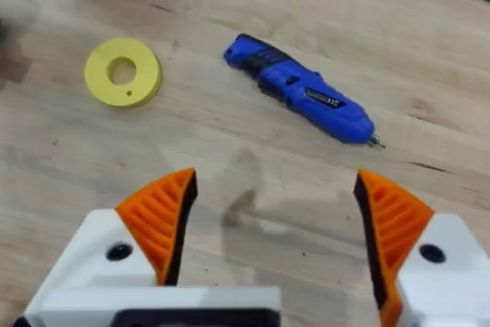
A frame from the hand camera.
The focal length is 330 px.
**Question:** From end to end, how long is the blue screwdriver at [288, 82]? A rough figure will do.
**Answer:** 9 in

